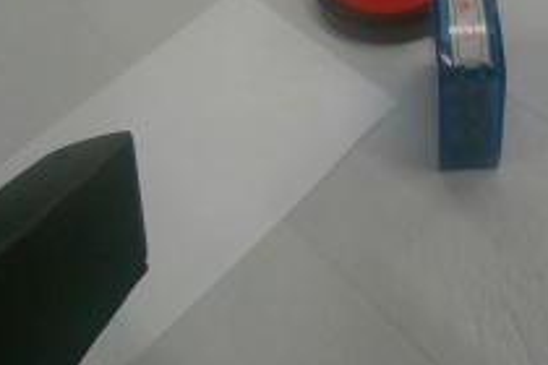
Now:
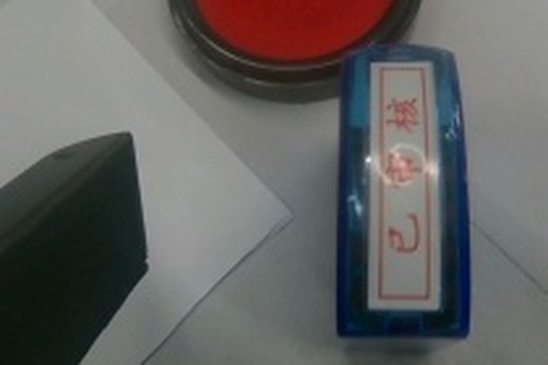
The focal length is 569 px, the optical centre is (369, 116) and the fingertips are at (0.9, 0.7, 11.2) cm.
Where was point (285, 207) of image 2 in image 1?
[396, 99]
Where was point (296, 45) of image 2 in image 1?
[395, 4]
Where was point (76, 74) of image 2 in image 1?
[257, 42]
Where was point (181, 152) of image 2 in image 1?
[327, 77]
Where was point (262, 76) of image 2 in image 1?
[374, 24]
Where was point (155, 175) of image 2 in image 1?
[311, 91]
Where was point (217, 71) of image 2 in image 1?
[345, 30]
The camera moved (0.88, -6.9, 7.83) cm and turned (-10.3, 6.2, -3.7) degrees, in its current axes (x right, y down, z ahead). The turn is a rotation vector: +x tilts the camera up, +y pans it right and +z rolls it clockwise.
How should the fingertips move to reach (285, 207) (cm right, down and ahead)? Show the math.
Same point in image 1: (396, 99)
Lens distortion: small
Corrected for the turn = (396, 99) rotated by (10.3, -6.2, 3.7) degrees = (339, -5)
Shift in y = -5 - 207 = -212 px
Pixels from centre = -5 - 116 = -121 px
Depth = (focal length × move down - pixels from centre × move ahead) / shift = (569 × (-6.9) - (-121) × 7.83) / (-212) = (-3926.1 - (-947.43)) / (-212) = -2978.67 / (-212) = 14.1 cm
Right of the camera = (x - centre x) × depth / focal length = (285 - 369) × 14.1 / 569 = -2.1 cm
Down from the camera = (y - centre y) × depth / focal length = (207 - 116) × 14.1 / 569 = 2.3 cm
Offset = (right, down, depth) - fingertips = (-2.1, 2.3, 14.1) - (0.9, 0.7, 11.2) = (-3.0, 1.6, 2.9) cm
Is that point where the fingertips would close? no
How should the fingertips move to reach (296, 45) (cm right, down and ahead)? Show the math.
Same point in image 1: (395, 4)
Lens distortion: small
Corrected for the turn = (395, 4) rotated by (10.3, -6.2, 3.7) degrees = (344, -107)
Shift in y = -107 - 45 = -152 px
Pixels from centre = -107 - 116 = -223 px
Depth = (focal length × move down - pixels from centre × move ahead) / shift = (569 × (-6.9) - (-223) × 7.83) / (-152) = (-3926.1 - (-1746.09)) / (-152) = -2180.01 / (-152) = 14.3 cm
Right of the camera = (x - centre x) × depth / focal length = (296 - 369) × 14.3 / 569 = -1.8 cm
Down from the camera = (y - centre y) × depth / focal length = (45 - 116) × 14.3 / 569 = -1.8 cm
Offset = (right, down, depth) - fingertips = (-1.8, -1.8, 14.3) - (0.9, 0.7, 11.2) = (-2.7, -2.5, 3.1) cm
Is that point where the fingertips would close? no
